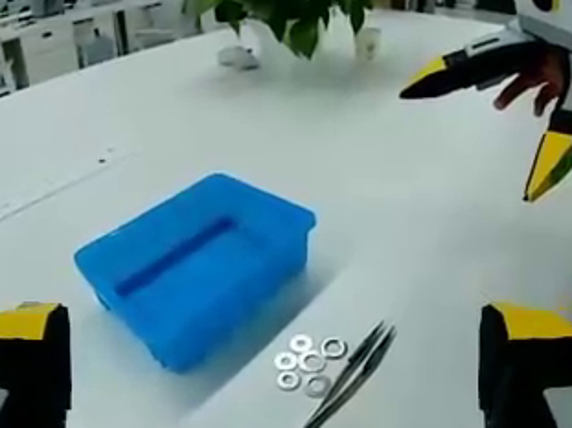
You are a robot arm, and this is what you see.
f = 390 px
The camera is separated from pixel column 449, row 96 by 0.672 m.
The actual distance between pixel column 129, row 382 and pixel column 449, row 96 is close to 0.692 m.
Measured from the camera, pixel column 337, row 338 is 0.279 m away.
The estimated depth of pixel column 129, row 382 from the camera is 0.244 m.
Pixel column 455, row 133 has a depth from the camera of 0.545 m.
